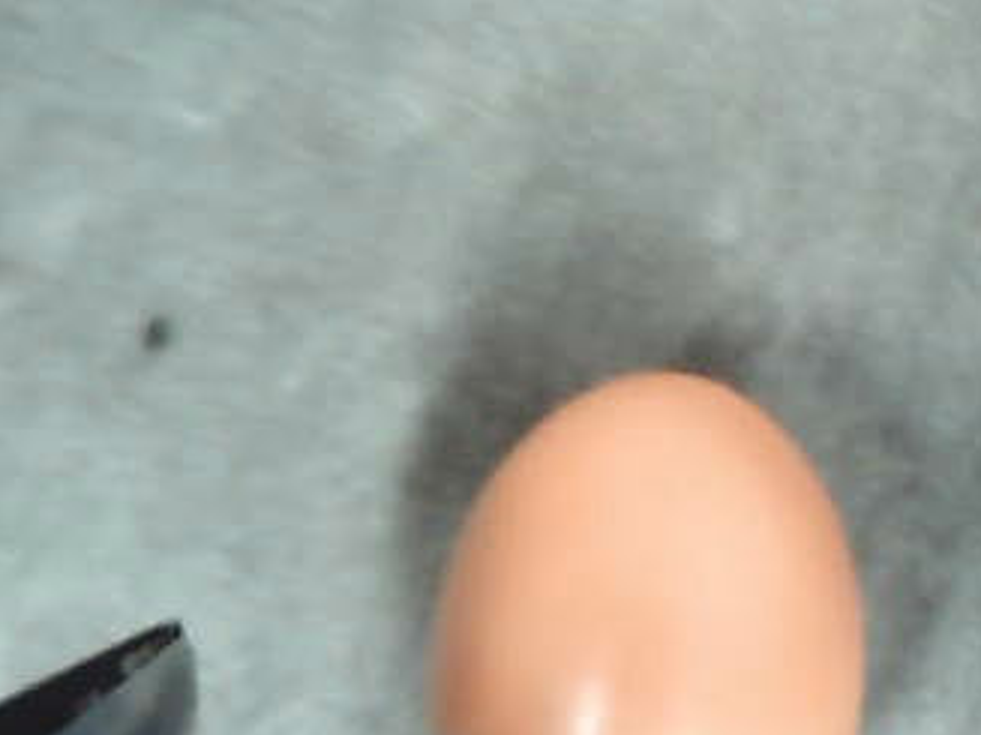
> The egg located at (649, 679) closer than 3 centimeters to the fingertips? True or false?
True.
